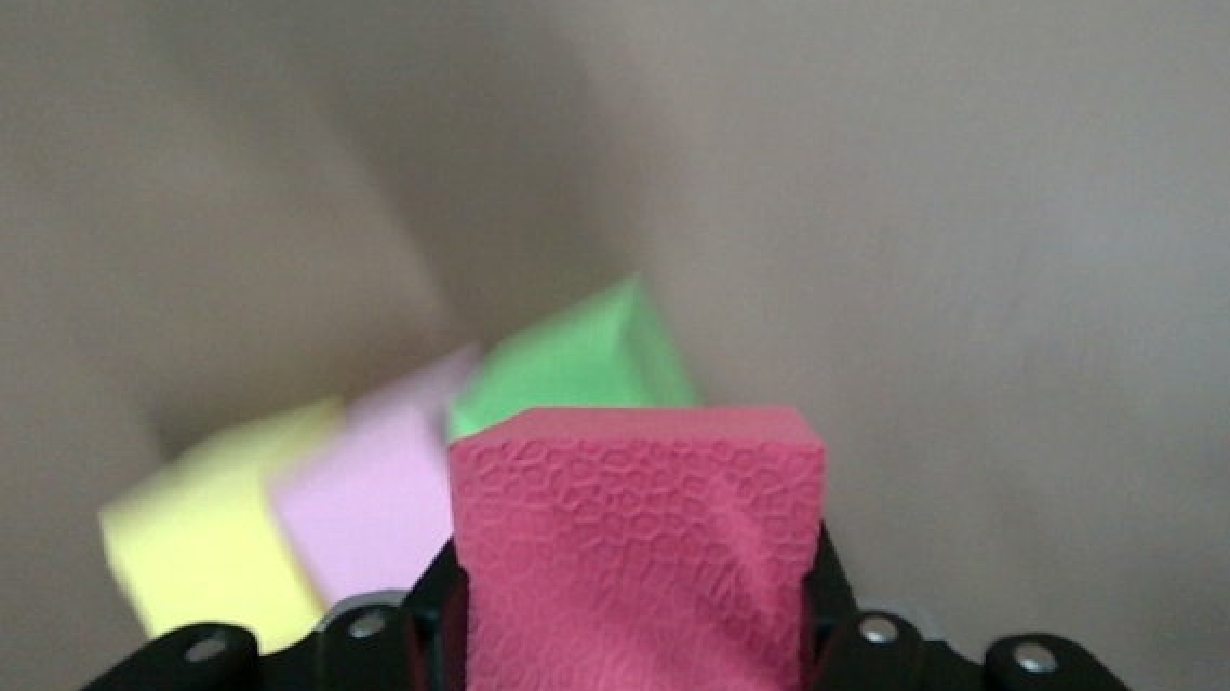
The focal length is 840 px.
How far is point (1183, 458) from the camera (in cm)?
30.7
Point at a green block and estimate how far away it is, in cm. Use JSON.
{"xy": [602, 355], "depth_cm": 24.7}
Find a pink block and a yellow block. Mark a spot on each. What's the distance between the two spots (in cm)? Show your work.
Pink block: at (636, 545), depth ≈ 12.7 cm
Yellow block: at (199, 553), depth ≈ 26.6 cm
Difference in the image plane ≈ 15.8 cm
Depth difference = 26.6 - 12.7 = 13.9 cm
Straight-line distance = √(difference in the image plane² + depth difference²) = √(15.8² + 13.9²) = 21.0 cm
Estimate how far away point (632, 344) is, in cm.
25.6
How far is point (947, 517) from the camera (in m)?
0.317
